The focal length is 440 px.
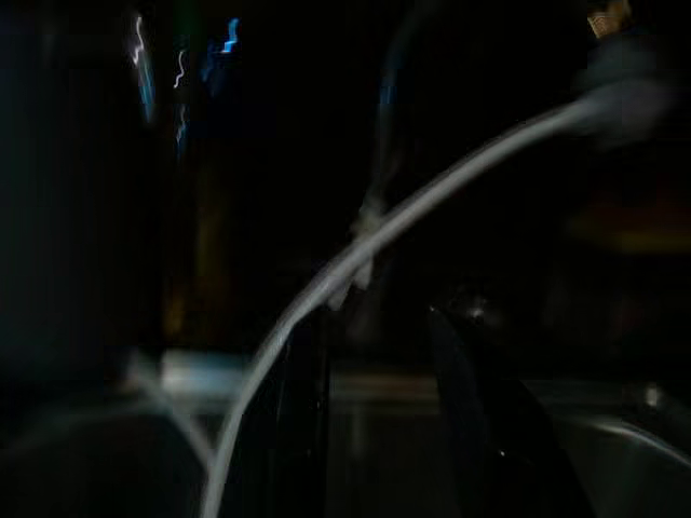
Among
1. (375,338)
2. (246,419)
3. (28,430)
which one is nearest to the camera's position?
(246,419)

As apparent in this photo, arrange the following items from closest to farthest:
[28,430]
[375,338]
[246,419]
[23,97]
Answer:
[246,419] → [23,97] → [28,430] → [375,338]

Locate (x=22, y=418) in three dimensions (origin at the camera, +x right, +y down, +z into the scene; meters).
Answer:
(-0.238, 0.123, 0.318)

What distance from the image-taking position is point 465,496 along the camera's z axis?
0.242ft

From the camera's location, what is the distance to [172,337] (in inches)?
15.39

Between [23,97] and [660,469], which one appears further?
[660,469]

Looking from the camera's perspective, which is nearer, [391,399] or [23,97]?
[23,97]

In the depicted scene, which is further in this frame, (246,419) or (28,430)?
(28,430)

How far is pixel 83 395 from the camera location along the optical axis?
34.2 cm

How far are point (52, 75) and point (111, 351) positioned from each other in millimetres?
205

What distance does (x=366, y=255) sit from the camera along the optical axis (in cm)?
27.0

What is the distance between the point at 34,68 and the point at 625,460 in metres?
0.508

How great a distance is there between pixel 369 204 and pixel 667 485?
324 mm

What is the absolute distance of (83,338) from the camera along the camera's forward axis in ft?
1.076

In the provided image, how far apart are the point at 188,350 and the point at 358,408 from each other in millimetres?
160

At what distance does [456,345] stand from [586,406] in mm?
370

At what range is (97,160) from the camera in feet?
0.954

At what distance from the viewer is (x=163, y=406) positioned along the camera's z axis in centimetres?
35.5

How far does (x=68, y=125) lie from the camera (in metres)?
0.272

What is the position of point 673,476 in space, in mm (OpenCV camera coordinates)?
(257, 175, 335)

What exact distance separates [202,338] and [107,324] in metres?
0.084

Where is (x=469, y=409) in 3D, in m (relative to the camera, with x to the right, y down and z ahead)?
(0.023, 0.028, 0.078)

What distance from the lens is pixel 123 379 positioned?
0.356m
